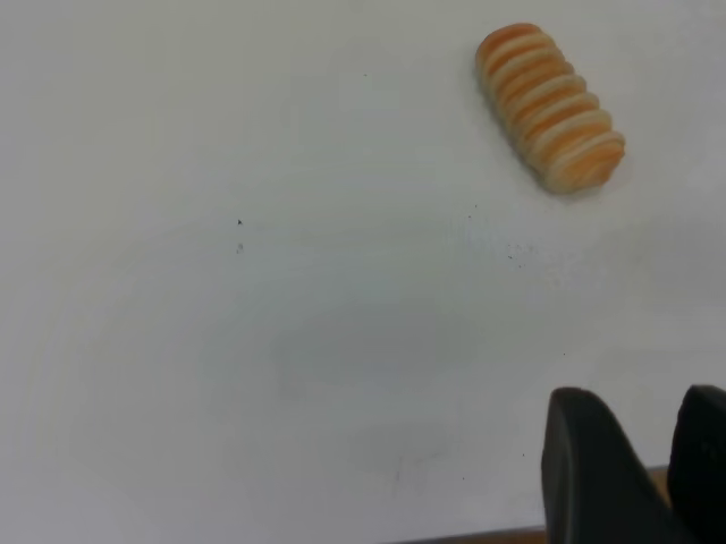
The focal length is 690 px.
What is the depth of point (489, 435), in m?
0.423
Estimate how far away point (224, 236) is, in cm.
49.5
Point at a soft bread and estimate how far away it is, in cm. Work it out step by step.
Location: (550, 107)
Edges: (489, 35), (602, 185)
Size in the image = √((602 − 489)² + (185 − 35)²) = 188 px
Physical size ≈ 14.3 cm
Distance = focal length × physical size / size in the image = 690 × 14.3 / 188 = 52.5 cm
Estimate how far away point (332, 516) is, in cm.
40.7
